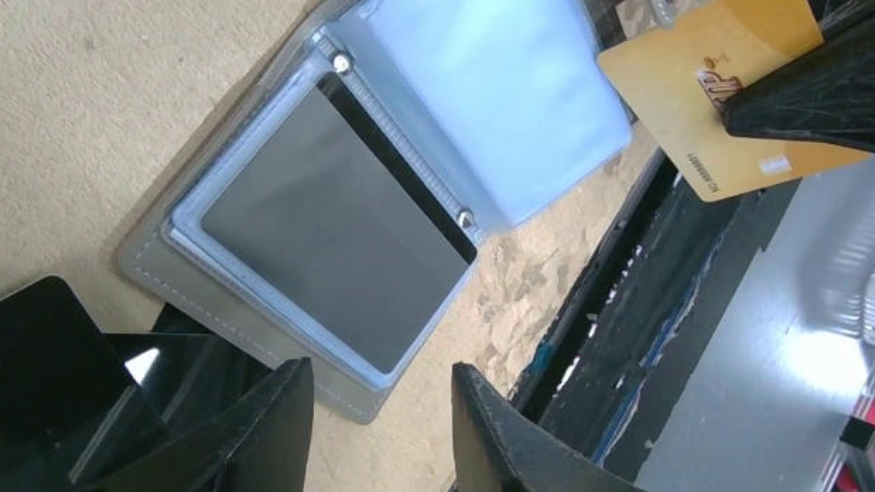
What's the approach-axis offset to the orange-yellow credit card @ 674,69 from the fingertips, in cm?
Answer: 9 centimeters
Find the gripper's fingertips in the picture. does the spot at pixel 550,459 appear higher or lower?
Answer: lower
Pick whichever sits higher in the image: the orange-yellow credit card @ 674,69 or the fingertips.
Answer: the orange-yellow credit card @ 674,69
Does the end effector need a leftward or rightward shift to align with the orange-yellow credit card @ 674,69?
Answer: right
